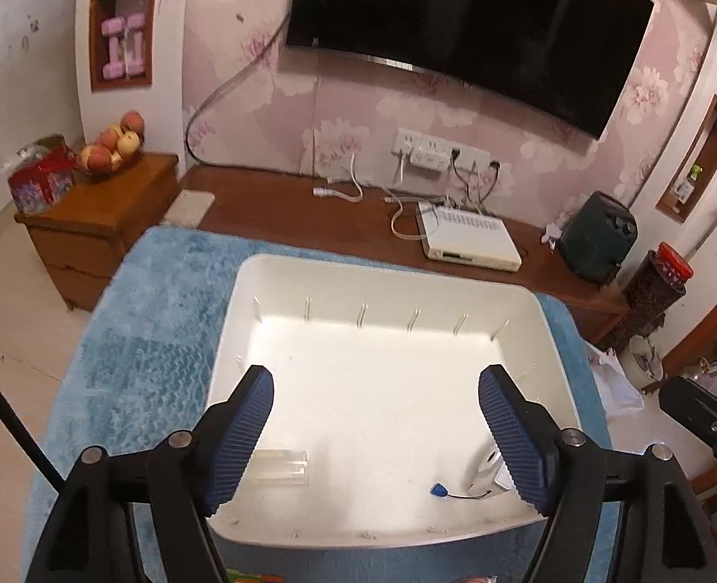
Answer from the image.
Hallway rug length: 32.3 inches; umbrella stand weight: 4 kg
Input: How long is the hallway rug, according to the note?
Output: 32.3 inches
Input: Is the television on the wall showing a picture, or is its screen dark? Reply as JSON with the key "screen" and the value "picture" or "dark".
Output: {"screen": "dark"}
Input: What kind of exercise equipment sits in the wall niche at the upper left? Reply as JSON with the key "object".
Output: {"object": "dumbbells"}
Input: Order the white set-top box located at (468, 239) and the side cabinet located at (92, 222) by distance to the camera: which is closest?
Output: the side cabinet
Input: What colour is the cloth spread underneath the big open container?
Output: The cloth is blue.
